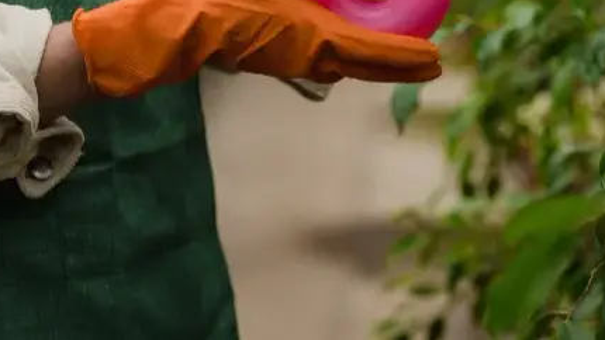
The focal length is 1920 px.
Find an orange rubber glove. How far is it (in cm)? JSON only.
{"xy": [244, 28], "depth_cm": 136.8}
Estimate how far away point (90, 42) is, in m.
1.345
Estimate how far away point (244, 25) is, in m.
1.368
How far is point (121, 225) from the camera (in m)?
1.463
